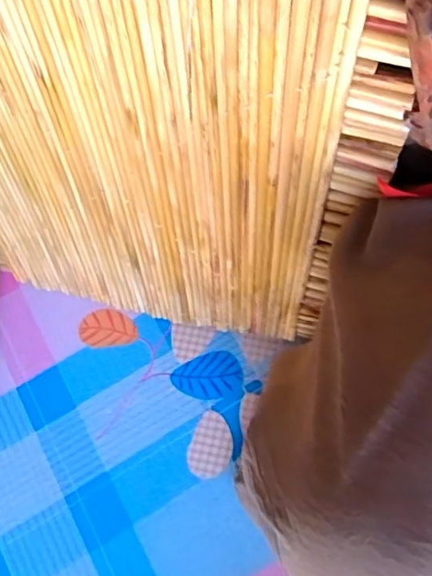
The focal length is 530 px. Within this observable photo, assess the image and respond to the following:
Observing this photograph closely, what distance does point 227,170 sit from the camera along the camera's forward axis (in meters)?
0.40

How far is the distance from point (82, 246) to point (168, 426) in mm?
255

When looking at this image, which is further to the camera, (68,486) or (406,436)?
(68,486)

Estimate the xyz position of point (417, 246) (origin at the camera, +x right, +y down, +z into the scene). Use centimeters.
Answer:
(12.2, -3.0, 33.0)

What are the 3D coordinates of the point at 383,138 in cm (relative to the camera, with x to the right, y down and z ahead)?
(10.7, -10.0, 33.4)

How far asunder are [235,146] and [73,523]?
1.701 ft

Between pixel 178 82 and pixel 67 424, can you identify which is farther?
pixel 67 424

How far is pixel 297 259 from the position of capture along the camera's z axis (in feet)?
1.59

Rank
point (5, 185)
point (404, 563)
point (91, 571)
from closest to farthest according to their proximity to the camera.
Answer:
point (404, 563), point (5, 185), point (91, 571)

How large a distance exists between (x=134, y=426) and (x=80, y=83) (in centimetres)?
45.3

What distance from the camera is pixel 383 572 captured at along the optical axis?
26.5 cm

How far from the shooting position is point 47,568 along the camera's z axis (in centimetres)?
66.7

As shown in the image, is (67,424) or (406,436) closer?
(406,436)

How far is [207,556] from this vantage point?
2.188 ft

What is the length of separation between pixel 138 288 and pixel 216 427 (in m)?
0.20

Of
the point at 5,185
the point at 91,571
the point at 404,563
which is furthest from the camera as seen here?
the point at 91,571

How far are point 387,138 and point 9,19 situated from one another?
265 mm

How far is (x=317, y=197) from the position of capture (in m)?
0.40

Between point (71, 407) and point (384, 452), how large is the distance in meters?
0.49

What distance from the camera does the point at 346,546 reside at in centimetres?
27.1

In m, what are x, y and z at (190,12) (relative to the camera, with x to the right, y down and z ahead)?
(-0.015, -0.158, 0.275)

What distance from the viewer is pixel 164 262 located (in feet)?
1.88

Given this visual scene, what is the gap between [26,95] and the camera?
0.39m
